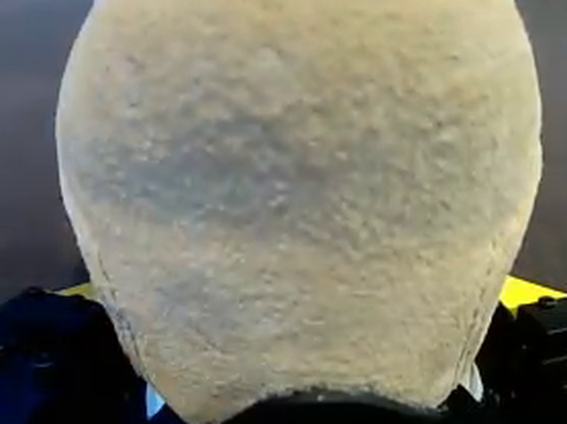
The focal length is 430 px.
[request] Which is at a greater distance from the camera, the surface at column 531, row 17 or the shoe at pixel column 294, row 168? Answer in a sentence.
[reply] Of the pair the surface at column 531, row 17 and the shoe at pixel column 294, row 168, the one farther out is the surface at column 531, row 17.
